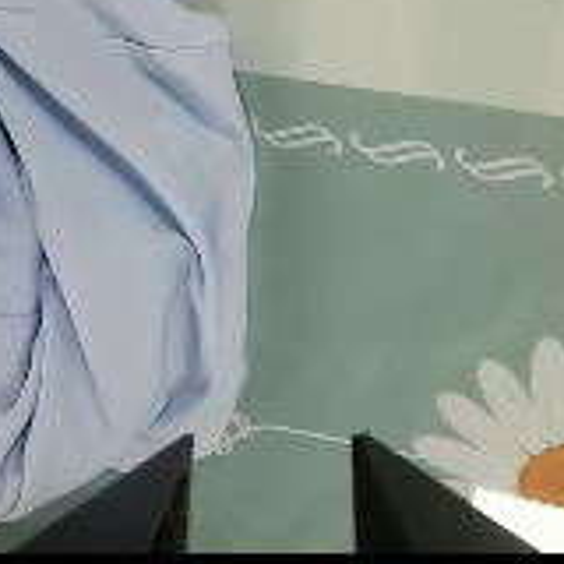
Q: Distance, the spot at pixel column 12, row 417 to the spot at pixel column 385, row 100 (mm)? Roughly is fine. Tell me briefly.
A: Approximately 169 millimetres.
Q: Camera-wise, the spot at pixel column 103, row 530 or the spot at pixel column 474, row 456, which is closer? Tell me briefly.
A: Should be the spot at pixel column 103, row 530.
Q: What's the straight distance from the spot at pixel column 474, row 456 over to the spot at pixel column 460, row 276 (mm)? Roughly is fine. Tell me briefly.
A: ~73 millimetres
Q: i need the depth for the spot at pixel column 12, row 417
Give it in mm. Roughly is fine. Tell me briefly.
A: Looks like 280 millimetres.
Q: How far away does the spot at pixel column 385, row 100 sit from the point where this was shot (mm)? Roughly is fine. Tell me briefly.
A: Estimated at 274 millimetres.
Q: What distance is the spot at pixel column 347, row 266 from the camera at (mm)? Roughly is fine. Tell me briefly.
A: Close to 296 millimetres.
